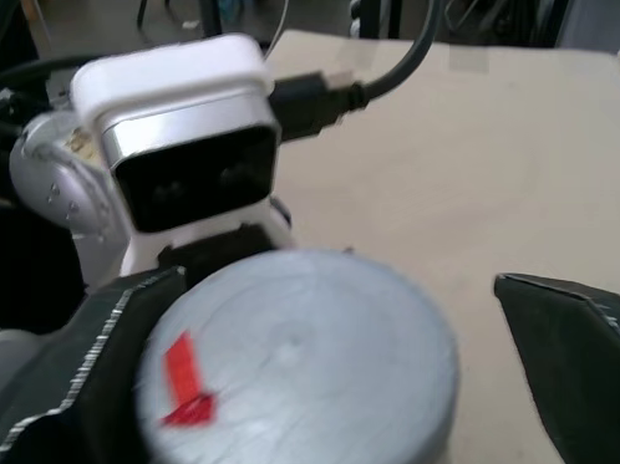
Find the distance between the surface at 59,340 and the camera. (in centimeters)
approximately 6.5 centimeters
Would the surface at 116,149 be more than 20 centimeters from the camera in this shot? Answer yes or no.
no
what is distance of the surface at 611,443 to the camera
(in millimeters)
approximately 67 millimeters
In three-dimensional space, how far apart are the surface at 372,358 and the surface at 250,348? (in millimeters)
approximately 19 millimeters
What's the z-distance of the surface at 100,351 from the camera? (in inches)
approximately 2.5 inches
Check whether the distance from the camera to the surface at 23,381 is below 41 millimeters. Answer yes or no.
no
